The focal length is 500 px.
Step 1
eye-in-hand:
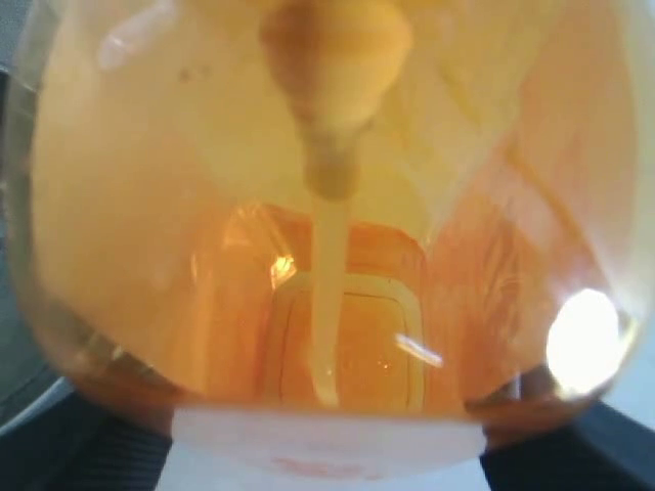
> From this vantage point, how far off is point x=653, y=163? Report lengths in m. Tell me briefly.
It's about 0.36 m away.
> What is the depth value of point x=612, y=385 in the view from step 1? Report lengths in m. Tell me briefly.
Looks like 0.31 m.
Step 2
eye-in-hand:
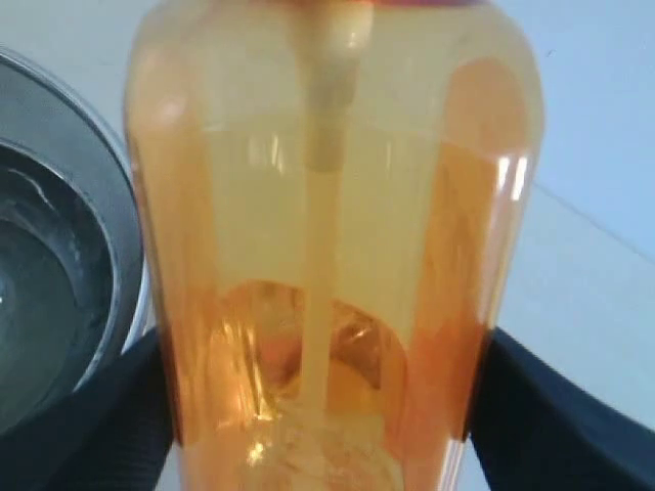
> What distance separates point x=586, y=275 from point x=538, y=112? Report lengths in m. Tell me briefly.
I'd say 0.14 m.
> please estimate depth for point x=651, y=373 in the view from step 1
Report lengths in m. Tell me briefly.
I'd estimate 0.33 m.
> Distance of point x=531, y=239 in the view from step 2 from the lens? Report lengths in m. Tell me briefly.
I'd say 0.42 m.
